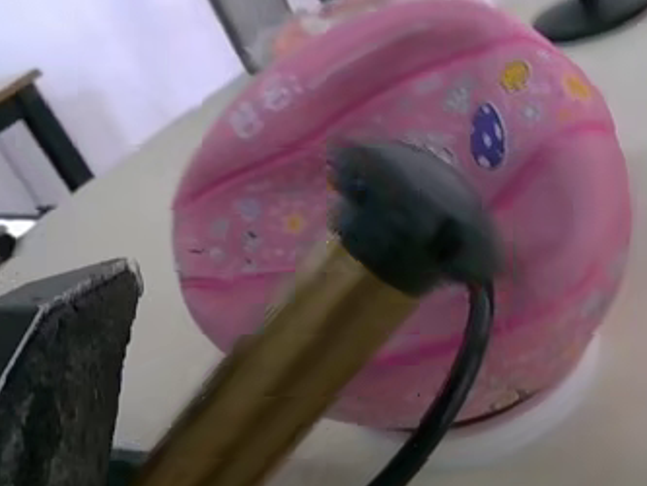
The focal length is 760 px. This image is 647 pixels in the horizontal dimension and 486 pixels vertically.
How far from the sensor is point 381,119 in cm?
30.3

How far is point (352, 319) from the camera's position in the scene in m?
0.19

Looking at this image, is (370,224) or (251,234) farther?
(251,234)

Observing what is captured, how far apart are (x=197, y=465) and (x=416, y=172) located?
10.0 cm

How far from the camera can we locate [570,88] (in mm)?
254

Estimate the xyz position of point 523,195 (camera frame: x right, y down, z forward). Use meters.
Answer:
(0.069, -0.016, 0.260)

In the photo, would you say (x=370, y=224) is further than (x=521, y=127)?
No

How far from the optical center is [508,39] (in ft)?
0.88

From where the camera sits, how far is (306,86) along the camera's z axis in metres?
0.30

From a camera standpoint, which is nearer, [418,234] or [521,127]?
[418,234]

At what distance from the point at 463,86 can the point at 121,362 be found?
8.64 inches

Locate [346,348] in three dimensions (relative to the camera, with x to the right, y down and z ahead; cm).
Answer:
(0.6, 2.7, 19.8)

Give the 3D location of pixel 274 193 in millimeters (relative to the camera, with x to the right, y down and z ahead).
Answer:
(-20, -21, 320)

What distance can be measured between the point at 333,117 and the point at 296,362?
0.14 m

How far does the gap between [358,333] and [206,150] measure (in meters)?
0.16

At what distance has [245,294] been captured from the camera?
0.993 feet

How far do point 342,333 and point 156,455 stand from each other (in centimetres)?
6.8

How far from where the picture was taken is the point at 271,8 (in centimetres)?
85.1

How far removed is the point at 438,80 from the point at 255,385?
0.15 m

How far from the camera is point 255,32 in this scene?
0.86m

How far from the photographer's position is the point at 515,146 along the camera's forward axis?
0.860 ft
